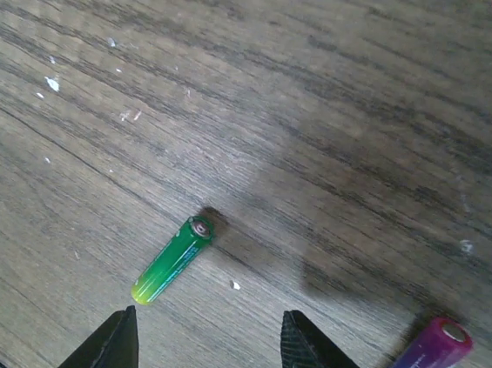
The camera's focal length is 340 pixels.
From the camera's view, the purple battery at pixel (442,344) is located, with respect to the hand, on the right.
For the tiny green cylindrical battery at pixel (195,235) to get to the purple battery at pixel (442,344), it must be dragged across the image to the right.
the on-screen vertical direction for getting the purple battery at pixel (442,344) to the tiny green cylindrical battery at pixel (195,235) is up
